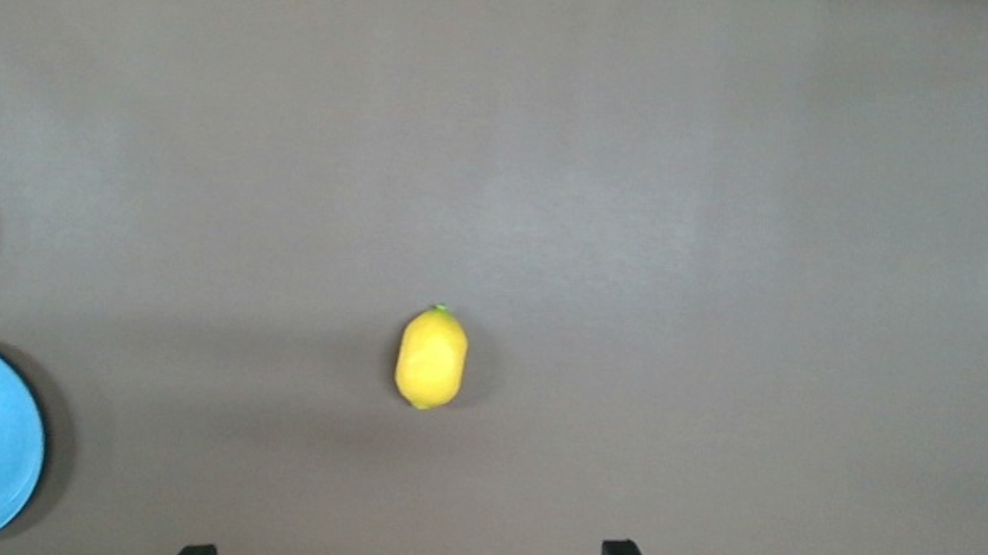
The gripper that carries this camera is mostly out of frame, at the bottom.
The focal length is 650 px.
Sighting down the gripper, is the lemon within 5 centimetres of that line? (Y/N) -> Y
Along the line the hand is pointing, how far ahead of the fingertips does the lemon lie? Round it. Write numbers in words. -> Thirty-nine centimetres
